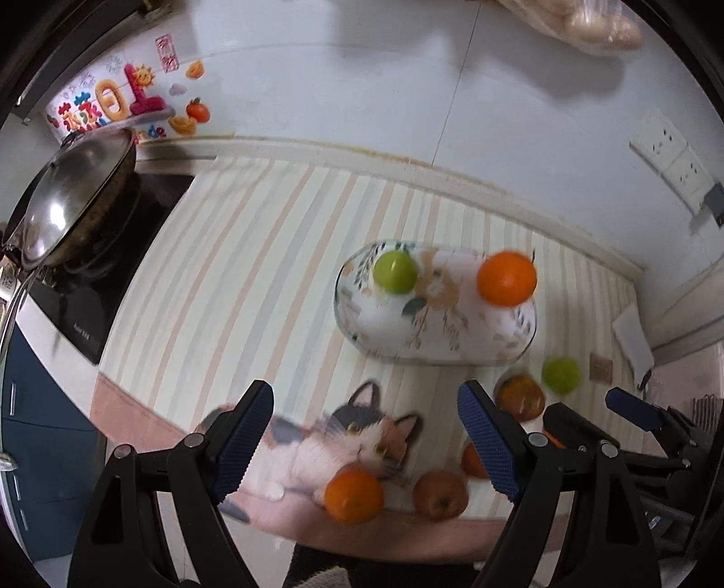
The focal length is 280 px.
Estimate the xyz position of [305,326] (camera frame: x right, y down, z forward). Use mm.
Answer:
(-73, 24, 342)

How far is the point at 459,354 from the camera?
32.4 centimetres

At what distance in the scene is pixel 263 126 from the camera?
391mm

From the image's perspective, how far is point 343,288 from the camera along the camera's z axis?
339 mm

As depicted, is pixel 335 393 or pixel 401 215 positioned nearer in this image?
pixel 335 393

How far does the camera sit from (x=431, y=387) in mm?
323

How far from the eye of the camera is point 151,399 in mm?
288

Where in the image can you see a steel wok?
[68, 203]

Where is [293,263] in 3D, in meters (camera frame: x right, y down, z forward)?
(-0.096, -0.061, 0.374)

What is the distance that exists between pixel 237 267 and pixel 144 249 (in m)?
0.21

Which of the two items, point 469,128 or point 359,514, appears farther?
point 469,128

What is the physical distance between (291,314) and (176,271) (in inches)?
8.22

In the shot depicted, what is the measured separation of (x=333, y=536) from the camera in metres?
0.25

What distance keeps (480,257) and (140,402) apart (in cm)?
53.1

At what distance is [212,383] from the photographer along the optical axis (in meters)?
0.31

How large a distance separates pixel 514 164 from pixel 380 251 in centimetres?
25.7

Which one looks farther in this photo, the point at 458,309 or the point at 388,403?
the point at 458,309

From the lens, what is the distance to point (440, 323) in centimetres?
34.6
